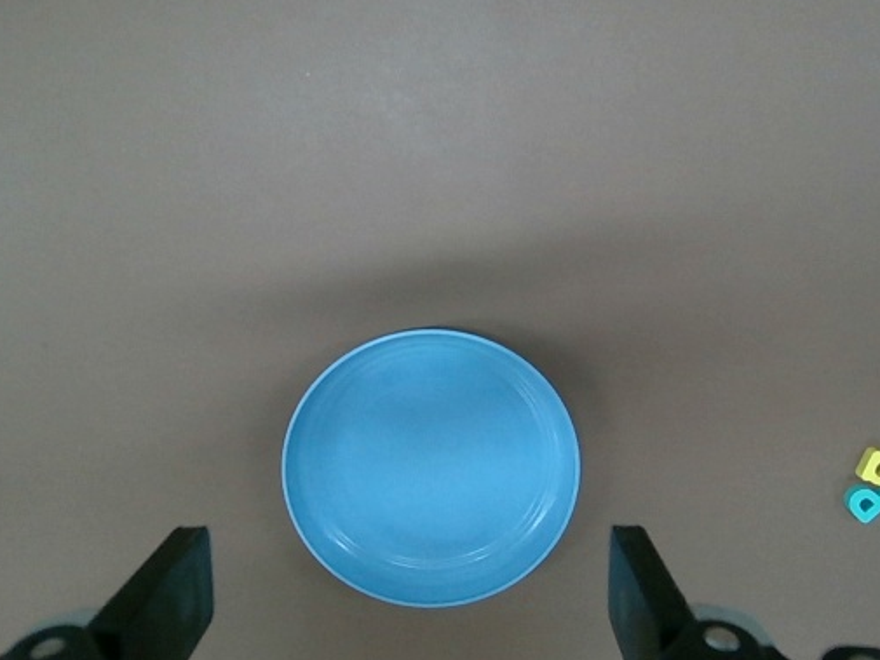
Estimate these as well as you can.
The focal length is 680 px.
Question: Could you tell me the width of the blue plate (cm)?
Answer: about 19.6 cm

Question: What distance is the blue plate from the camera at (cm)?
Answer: about 46.6 cm

